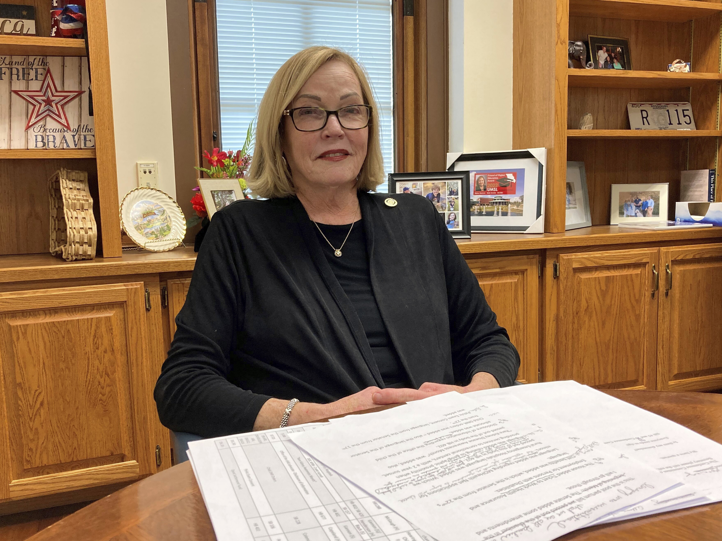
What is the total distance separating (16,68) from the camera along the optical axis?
2072 mm

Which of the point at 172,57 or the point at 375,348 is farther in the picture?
the point at 172,57

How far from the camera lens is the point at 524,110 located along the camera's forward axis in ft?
8.89

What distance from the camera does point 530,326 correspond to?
7.67 ft

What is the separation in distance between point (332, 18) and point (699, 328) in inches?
82.2

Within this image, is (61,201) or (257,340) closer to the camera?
(257,340)

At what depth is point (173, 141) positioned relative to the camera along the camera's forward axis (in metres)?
2.33

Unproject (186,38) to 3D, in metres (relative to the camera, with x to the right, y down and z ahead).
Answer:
(-0.68, -0.91, 2.33)

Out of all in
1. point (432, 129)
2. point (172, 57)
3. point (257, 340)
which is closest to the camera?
point (257, 340)

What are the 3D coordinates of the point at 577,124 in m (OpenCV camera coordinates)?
(1.03, -0.69, 2.87)

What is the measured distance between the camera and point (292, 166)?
1.42 m

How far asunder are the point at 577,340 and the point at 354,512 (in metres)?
2.07

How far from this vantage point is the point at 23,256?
2.12 metres

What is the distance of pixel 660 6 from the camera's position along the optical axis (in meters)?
2.65

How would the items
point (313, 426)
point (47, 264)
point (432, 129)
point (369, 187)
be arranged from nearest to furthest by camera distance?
1. point (313, 426)
2. point (369, 187)
3. point (47, 264)
4. point (432, 129)

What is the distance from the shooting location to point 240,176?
90.4 inches

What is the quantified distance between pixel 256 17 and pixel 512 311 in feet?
5.30

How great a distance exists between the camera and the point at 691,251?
2.52 metres

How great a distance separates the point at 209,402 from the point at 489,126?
214 cm

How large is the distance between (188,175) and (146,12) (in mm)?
616

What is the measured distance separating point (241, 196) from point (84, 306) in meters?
0.64

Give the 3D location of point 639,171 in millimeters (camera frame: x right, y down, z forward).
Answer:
(1387, -496, 3010)

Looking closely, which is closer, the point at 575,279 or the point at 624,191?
the point at 575,279
